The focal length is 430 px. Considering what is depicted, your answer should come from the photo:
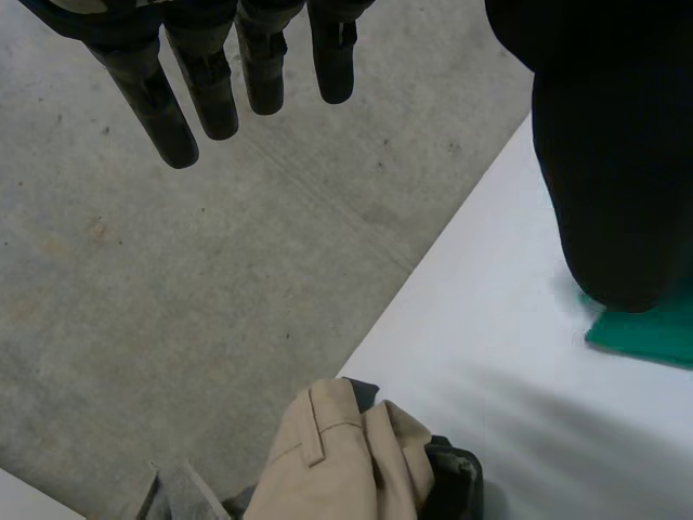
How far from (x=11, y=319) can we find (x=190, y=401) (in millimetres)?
262

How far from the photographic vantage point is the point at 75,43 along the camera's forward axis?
1.934 ft

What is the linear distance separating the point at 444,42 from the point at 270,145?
356mm

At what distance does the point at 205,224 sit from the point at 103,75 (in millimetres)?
252

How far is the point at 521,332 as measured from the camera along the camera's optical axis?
36.0cm

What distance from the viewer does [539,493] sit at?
0.25m

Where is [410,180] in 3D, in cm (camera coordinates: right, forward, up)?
(10.6, 71.1, 13.9)

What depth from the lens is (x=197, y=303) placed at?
0.63 meters

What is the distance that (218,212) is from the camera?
0.64 m

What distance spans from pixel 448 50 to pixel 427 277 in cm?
40.6

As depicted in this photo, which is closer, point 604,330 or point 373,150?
point 604,330

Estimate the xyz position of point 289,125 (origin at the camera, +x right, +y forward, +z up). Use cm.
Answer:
(-9.0, 66.2, 21.6)

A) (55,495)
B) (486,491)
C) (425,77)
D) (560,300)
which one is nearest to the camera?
(486,491)

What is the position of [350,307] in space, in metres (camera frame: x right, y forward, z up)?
(0.004, 0.684, -0.070)

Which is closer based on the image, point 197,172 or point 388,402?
point 388,402

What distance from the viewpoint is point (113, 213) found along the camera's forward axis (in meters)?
0.60

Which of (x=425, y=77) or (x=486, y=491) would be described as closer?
(x=486, y=491)

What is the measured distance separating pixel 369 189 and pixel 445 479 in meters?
0.50

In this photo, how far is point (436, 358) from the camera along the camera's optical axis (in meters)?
0.45

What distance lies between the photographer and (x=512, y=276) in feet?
1.41

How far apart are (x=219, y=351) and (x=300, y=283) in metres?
0.16

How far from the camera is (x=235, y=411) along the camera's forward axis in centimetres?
63.9

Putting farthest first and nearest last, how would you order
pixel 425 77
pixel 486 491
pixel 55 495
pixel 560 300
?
pixel 425 77
pixel 55 495
pixel 560 300
pixel 486 491
